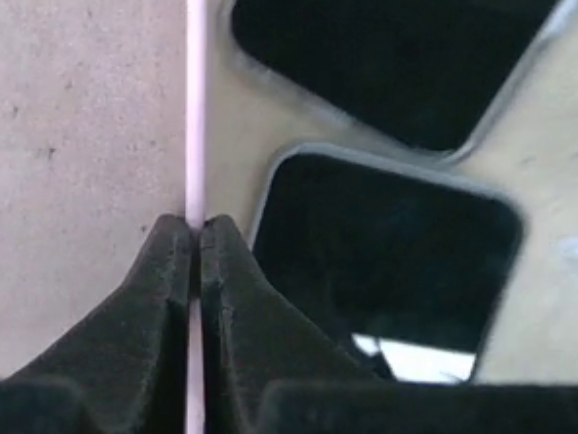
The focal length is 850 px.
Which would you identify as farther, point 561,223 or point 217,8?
point 561,223

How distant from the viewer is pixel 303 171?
223 millimetres

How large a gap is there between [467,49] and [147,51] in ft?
0.340

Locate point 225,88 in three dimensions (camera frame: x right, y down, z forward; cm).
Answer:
(-1.7, -3.4, 22.2)

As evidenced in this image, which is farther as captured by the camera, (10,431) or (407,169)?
(407,169)

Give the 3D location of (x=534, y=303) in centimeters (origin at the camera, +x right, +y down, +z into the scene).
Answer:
(6.7, 2.4, 24.5)

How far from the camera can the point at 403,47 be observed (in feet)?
0.697

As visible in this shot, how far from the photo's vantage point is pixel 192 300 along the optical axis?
0.112m

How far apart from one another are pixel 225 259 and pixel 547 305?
151 millimetres

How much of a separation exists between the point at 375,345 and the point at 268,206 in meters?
0.049

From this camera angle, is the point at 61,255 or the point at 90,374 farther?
the point at 61,255

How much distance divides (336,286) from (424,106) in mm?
53

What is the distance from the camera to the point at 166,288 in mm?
106

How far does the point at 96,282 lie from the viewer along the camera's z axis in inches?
6.20

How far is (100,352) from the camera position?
0.086 metres

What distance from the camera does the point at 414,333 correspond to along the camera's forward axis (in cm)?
23.8

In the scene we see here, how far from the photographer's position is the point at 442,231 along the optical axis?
22.9 cm
